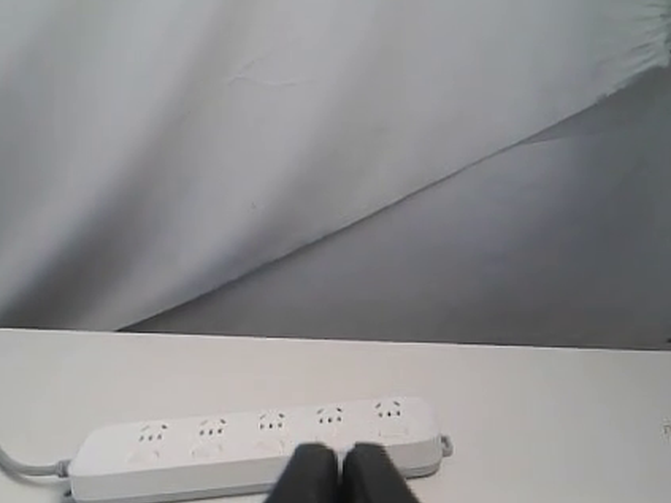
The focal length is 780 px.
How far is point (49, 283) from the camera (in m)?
1.07
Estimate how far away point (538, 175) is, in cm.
88.3
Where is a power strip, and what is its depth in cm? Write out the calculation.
Location: (248, 446)
Endpoints: (69, 470), (442, 433)
Span in pixels = √((442 − 69)² + (470 − 433)²) = 375 px
Physical span ≈ 24.6 cm
Distance = focal length × physical span ÷ span in pixels = 780 × 24.6 ÷ 375 = 51.2 cm
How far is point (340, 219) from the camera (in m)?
0.95
